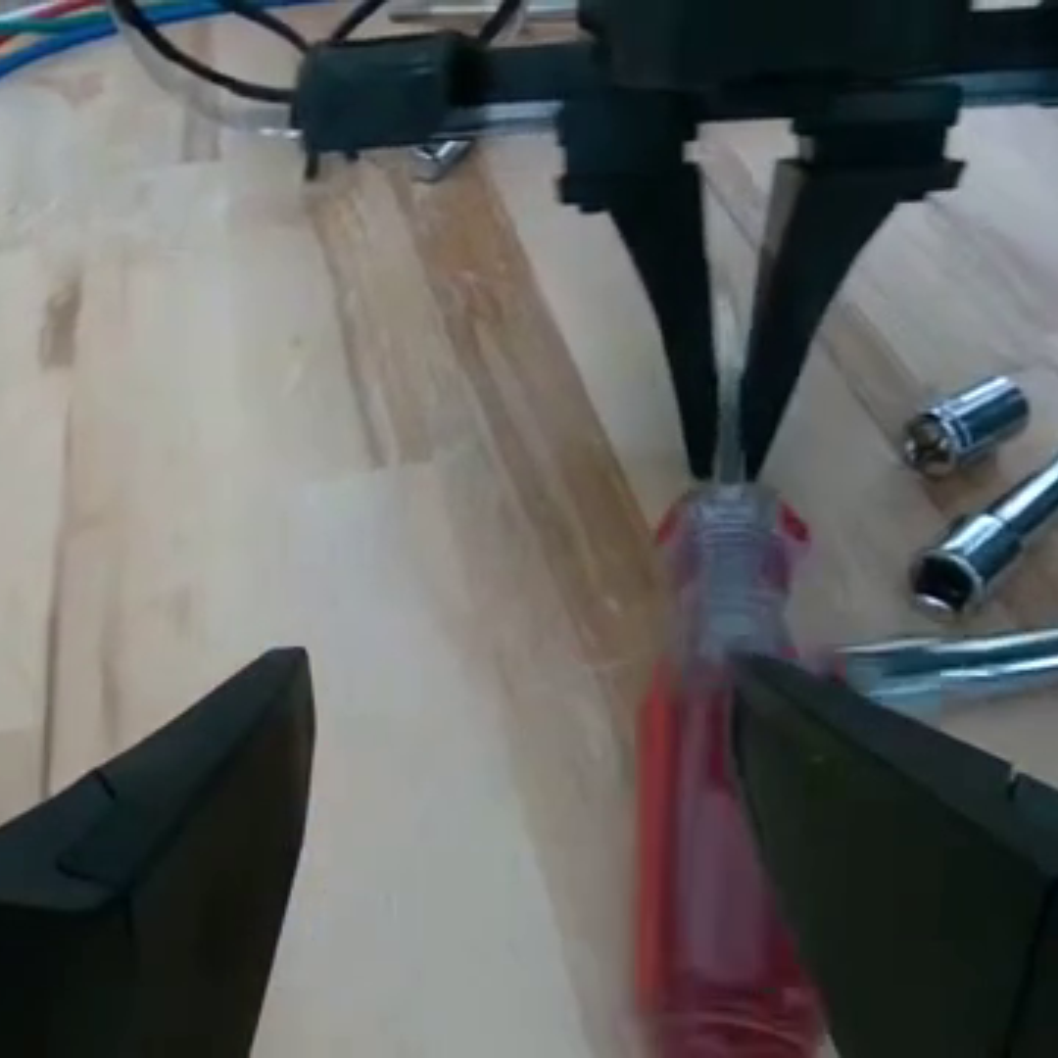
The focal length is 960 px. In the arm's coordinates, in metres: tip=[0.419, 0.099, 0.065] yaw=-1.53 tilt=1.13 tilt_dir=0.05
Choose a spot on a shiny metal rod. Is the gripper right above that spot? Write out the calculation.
Shiny metal rod: pixel (915, 674)
Spot straight below the gripper: (513, 933)
Offset right in the image ≈ 0.082 m
Offset up in the image ≈ 0.049 m
Image right, in the arm's axes = (cos(yaw), sin(yaw)) = (cos(-1.53), sin(-1.53)) = (0.041, -0.999)
Image up, in the arm's axes = (-sin(yaw), cos(yaw)) = (0.999, 0.041)
Move = offset right × image right + offset up × image up = 0.082 × (0.041, -0.999) + 0.049 × (0.999, 0.041) = (0.052, -0.080) m
Goal = tip + move = (0.419, 0.099) + (0.052, -0.080) = (0.471, 0.019) m
Distance to move = √(0.052² + (-0.080)²) = 0.095 m
Lined up (within 0.02 m)? 0.095 ≥ 0.02, so no
